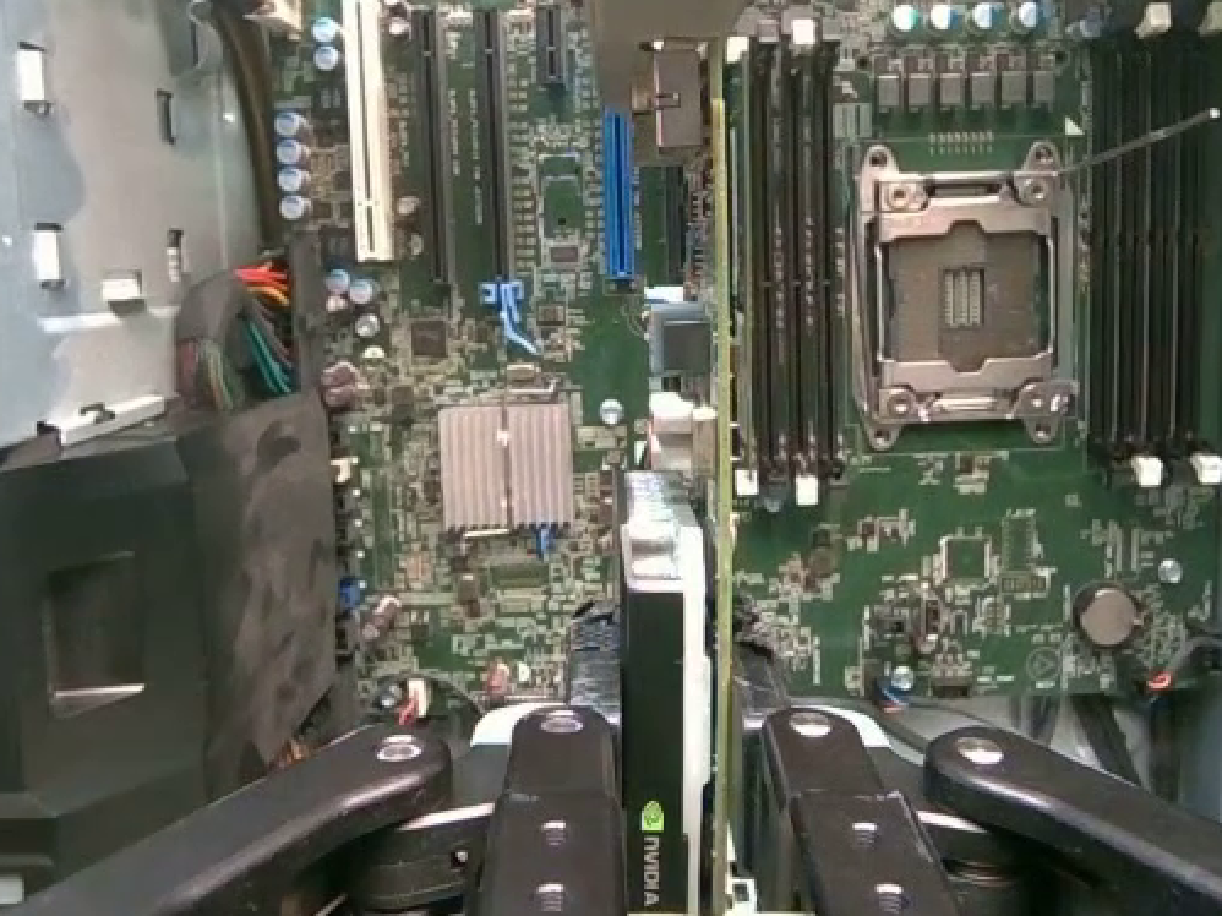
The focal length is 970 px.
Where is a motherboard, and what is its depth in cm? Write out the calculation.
Location: (975, 500)
Edges: (314, 254), (1220, 240)
Size in the image = √((1220 - 314)² + (254 - 240)²) = 906 px
Physical size ≈ 30.7 cm
Depth = focal length × physical size / size in the image = 970 × 30.7 / 906 = 32.9 cm
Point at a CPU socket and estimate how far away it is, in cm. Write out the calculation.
Location: (963, 255)
Edges: (961, 176), (964, 421)
Size in the image = √((964 - 961)² + (421 - 176)²) = 245 px
Physical size ≈ 8.3 cm
Depth = focal length × physical size / size in the image = 970 × 8.3 / 245 = 32.9 cm
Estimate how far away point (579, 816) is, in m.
0.09
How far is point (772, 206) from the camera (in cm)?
32.3
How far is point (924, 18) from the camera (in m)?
0.32
